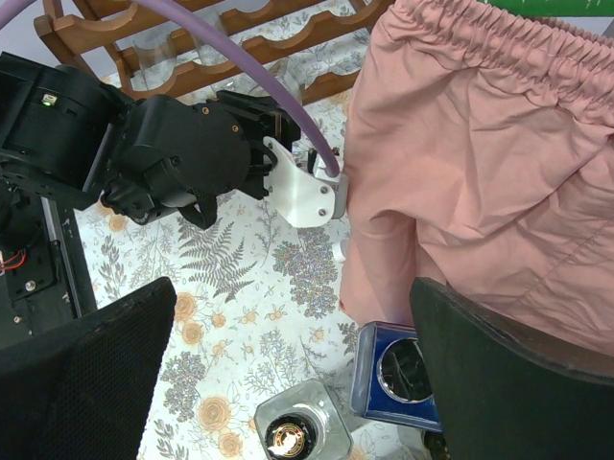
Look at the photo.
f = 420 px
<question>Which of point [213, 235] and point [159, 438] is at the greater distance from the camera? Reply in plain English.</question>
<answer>Measured from the camera, the farther of point [213, 235] and point [159, 438] is point [213, 235].</answer>
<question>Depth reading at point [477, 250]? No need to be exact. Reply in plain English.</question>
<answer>Relative to the camera, point [477, 250] sits at a depth of 14 inches.</answer>
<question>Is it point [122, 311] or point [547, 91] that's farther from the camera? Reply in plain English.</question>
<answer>When point [122, 311] and point [547, 91] are compared by camera distance, the farther is point [547, 91].</answer>
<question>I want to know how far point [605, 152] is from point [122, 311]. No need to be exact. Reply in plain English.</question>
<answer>A string stretched from point [605, 152] to point [122, 311] would measure 10 inches.</answer>
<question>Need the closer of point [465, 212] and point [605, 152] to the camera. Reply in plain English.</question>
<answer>Of point [465, 212] and point [605, 152], the shallower in depth is point [605, 152].</answer>
